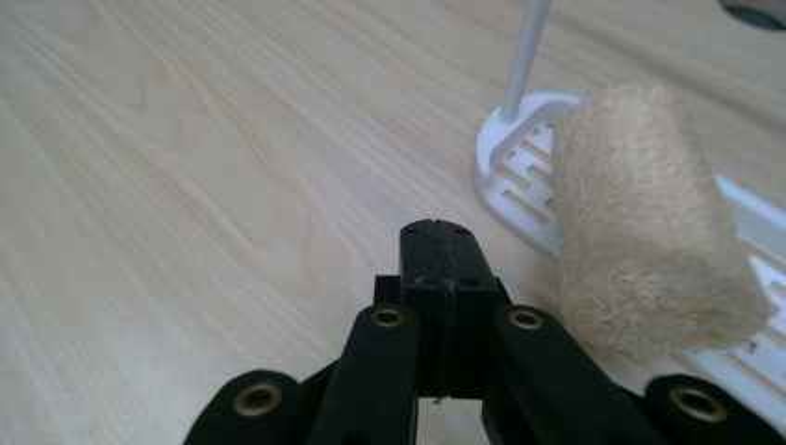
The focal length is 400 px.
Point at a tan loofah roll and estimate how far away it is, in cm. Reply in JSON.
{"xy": [664, 295], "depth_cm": 10.6}
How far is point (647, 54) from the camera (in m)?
0.211
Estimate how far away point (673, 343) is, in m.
0.113
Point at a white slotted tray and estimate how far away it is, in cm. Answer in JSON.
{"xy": [512, 167], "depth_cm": 17.9}
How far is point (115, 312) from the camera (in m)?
0.160
